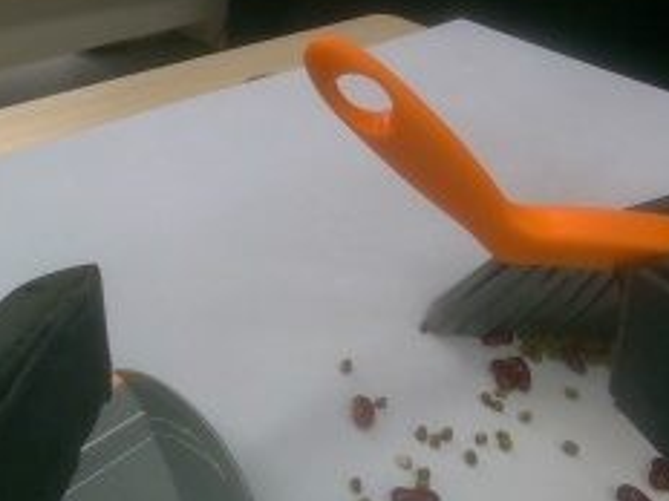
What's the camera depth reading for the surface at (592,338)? Approximately 11.6 inches.
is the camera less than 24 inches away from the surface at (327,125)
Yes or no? yes
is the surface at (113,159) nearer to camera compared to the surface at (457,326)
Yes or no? no
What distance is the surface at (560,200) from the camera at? Depth: 15.6 inches.
